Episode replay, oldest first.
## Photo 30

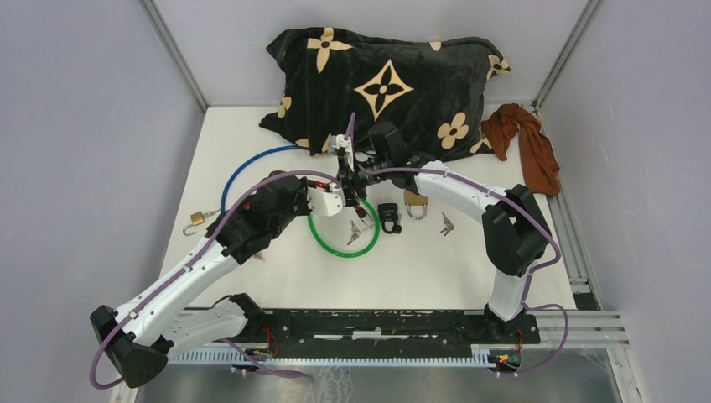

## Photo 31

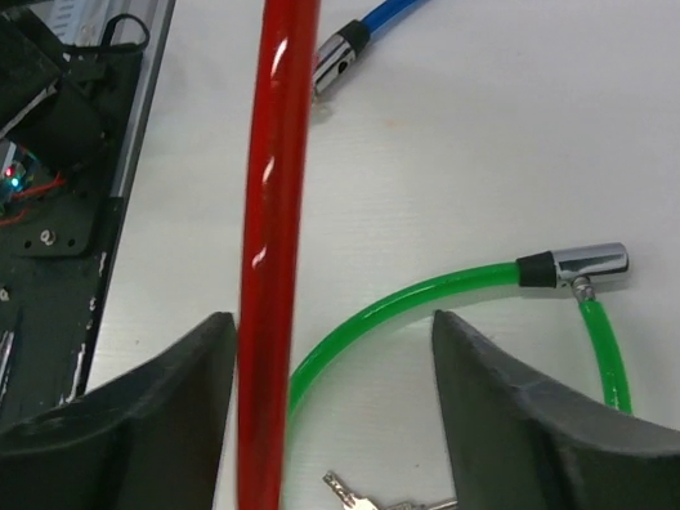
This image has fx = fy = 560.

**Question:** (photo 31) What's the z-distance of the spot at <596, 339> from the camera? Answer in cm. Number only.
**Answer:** 28.9

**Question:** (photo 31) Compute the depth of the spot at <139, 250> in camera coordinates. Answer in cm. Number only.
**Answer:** 40.8

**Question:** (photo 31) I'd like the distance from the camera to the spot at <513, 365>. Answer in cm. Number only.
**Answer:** 10.2

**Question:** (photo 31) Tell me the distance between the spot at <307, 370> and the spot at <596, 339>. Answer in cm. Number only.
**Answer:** 16.1

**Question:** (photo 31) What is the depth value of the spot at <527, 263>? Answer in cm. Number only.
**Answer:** 31.4

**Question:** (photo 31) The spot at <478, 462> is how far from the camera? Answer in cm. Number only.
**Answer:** 10.3

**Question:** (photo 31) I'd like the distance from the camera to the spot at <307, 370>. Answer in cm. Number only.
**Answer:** 33.0

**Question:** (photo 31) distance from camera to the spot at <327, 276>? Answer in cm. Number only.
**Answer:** 36.3

